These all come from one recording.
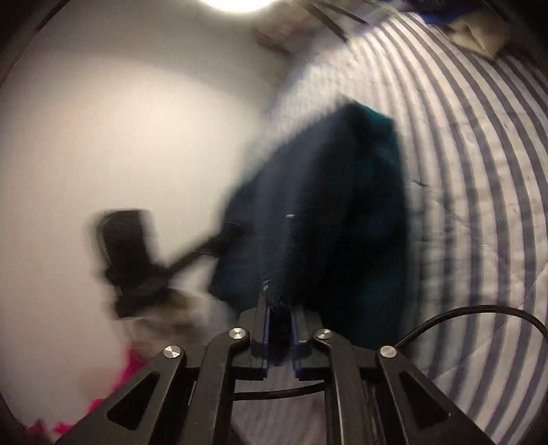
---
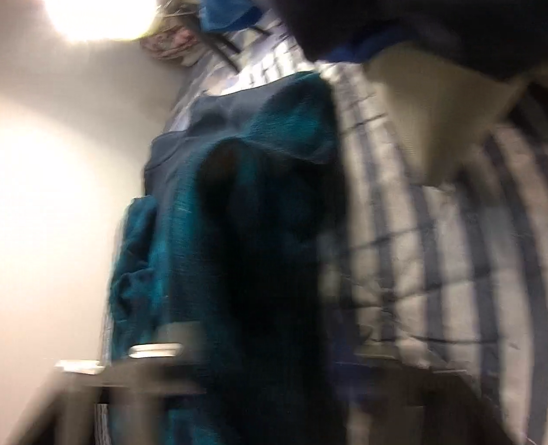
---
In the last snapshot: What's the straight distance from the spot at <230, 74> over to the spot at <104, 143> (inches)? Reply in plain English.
The distance is about 20.3 inches.
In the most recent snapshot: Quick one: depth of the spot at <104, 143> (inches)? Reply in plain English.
That's 26.3 inches.
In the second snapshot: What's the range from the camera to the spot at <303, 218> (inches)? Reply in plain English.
About 6.0 inches.
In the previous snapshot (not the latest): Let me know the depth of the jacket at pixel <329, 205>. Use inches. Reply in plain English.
It's roughly 4.2 inches from the lens.
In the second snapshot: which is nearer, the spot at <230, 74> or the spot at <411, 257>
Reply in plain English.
The spot at <411, 257> is closer to the camera.
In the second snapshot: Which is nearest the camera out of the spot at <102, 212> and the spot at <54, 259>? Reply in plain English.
That's the spot at <54, 259>.
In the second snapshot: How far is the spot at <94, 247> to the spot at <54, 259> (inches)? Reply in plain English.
approx 4.8 inches
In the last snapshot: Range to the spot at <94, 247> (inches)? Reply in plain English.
Looks like 23.6 inches.
